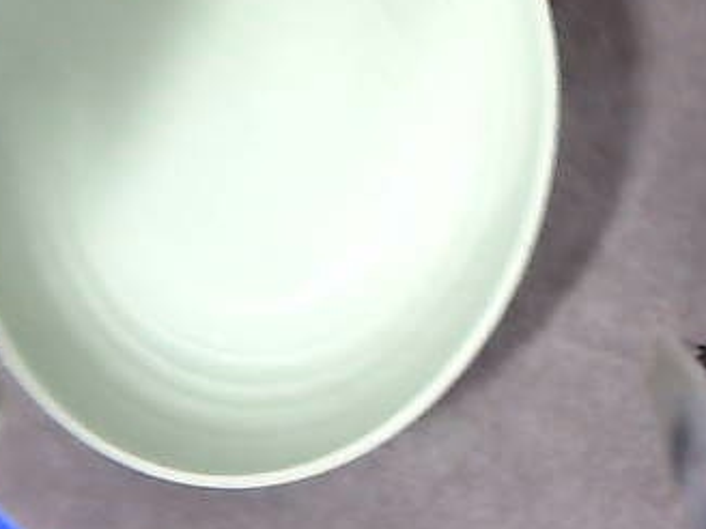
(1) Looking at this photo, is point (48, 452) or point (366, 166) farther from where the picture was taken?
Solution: point (48, 452)
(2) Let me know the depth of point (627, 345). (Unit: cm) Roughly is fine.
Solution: 24
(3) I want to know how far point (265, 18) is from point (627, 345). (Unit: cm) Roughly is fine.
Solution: 14
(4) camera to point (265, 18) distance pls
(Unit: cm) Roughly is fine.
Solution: 28
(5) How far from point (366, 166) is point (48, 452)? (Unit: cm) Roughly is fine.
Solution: 15
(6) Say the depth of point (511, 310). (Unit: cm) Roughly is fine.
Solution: 25
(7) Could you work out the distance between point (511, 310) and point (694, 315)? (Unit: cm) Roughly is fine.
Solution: 4
